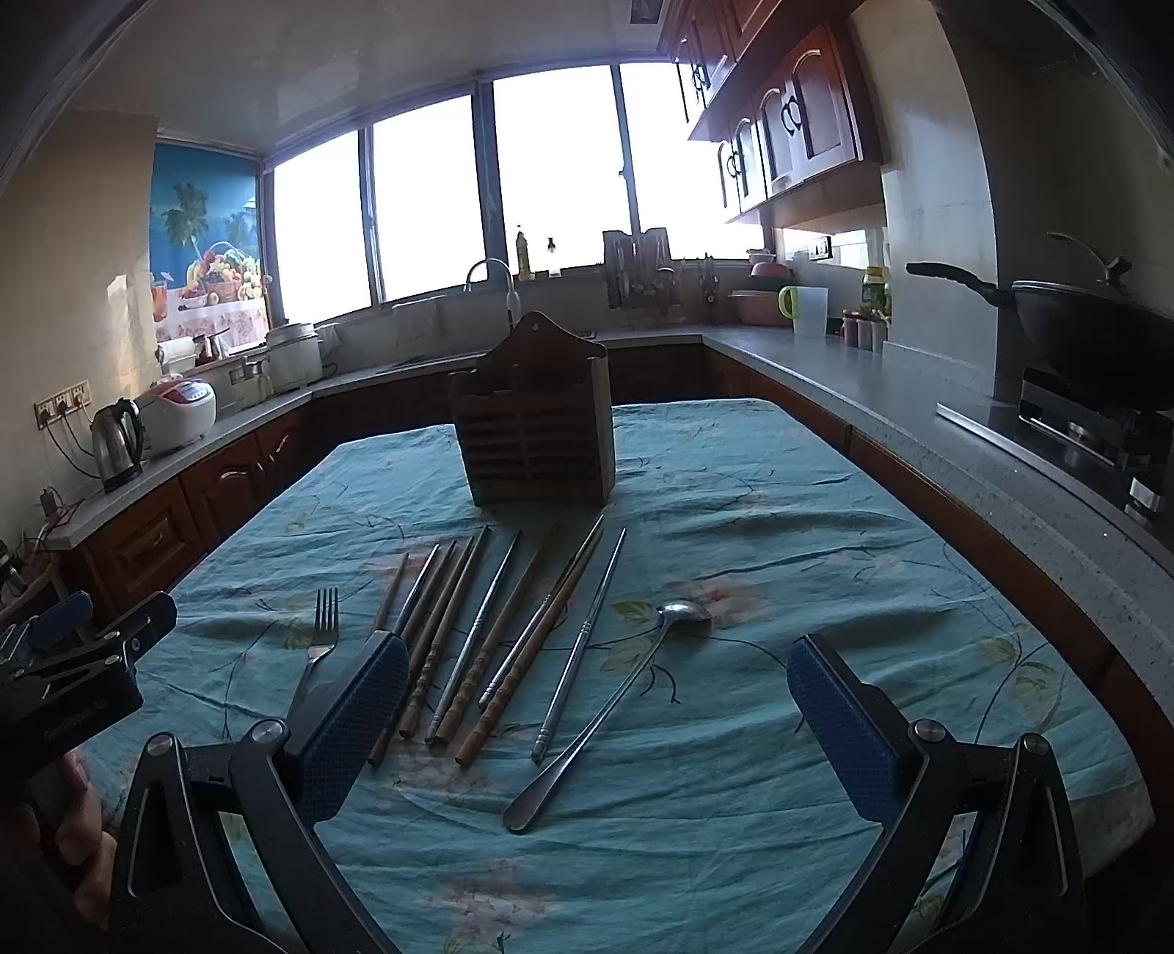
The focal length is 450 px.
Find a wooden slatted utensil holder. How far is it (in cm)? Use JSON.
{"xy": [532, 412], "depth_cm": 40.2}
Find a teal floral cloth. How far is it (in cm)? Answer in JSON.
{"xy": [703, 823], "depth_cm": 14.9}
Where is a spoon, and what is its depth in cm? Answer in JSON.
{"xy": [523, 809], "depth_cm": 16.3}
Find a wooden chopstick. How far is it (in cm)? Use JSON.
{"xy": [475, 743], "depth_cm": 19.4}
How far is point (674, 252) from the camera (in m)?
1.828
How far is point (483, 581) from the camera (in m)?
0.331
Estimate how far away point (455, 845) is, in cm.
14.5
